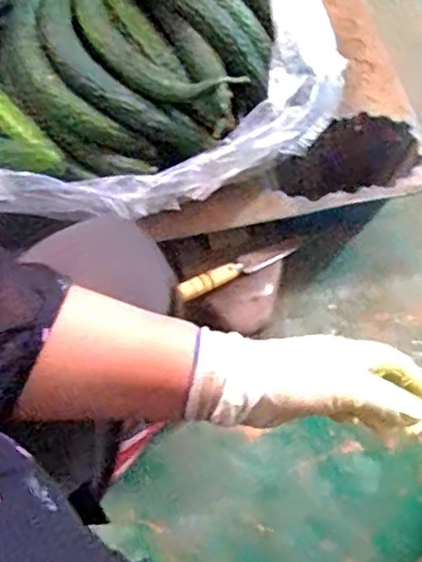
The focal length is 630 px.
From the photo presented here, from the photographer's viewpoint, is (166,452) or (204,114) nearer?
(204,114)

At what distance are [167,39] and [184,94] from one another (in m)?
0.07

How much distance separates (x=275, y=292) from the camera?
2.863 feet

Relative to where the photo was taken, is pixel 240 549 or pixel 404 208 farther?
pixel 404 208

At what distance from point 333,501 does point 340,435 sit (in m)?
0.08

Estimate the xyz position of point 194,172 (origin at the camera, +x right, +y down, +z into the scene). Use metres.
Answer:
(-0.018, -0.118, 0.680)

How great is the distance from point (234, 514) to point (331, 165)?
0.52m

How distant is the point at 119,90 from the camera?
2.253 ft

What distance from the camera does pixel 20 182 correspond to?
657mm

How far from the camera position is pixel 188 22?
68.2 centimetres

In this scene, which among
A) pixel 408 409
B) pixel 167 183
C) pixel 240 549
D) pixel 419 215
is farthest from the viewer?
pixel 419 215

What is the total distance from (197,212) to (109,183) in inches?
6.69

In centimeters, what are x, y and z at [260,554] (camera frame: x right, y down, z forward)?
(6.2, 33.9, 78.3)

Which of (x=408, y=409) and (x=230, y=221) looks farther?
(x=230, y=221)

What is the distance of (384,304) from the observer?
93.2cm

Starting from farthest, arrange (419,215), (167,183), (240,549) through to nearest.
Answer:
1. (419,215)
2. (240,549)
3. (167,183)

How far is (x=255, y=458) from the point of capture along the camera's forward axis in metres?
0.82

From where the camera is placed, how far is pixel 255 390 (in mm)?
382

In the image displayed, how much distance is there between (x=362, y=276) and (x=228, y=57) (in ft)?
1.39

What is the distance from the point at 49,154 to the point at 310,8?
14.34 inches

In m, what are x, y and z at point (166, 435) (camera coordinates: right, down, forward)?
(-0.057, 0.202, 0.828)

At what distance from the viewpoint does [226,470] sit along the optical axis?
81.6 cm

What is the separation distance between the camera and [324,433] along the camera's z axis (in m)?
0.83
